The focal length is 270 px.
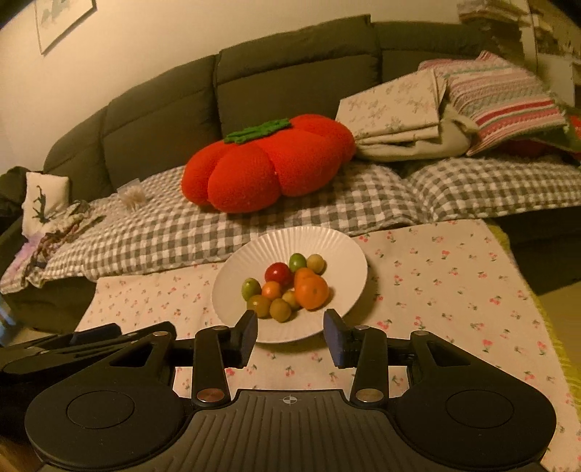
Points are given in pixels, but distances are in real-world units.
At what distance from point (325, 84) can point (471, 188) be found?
585 mm

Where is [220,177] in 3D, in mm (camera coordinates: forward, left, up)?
(432, 119, 124)

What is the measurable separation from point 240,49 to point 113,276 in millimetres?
894

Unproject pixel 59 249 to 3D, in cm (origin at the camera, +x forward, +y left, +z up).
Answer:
(67.4, 79.5, 0.8)

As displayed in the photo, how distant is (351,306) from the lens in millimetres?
290

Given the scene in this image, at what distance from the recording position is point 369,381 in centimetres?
6.3

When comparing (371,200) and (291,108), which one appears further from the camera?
(291,108)

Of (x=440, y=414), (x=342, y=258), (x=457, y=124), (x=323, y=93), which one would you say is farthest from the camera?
(x=323, y=93)

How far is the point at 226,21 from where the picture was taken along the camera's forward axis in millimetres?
802

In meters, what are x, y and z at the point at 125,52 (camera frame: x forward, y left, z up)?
(0.850, 0.795, 0.955)

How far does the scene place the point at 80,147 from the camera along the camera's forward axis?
929mm

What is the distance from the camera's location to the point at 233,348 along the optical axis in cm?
9.1

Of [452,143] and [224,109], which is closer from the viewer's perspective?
[452,143]

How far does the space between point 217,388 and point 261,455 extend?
25mm

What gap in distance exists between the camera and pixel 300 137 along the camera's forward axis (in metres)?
0.442

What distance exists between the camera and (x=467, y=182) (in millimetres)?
414

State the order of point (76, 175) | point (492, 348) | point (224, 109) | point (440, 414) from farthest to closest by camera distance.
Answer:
1. point (76, 175)
2. point (224, 109)
3. point (492, 348)
4. point (440, 414)

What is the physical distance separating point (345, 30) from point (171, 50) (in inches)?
29.68

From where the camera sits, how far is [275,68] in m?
0.769

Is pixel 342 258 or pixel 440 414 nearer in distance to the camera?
pixel 440 414

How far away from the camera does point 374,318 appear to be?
31.4 centimetres

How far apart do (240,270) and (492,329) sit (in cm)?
35.8

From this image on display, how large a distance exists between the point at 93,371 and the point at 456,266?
39.9 centimetres
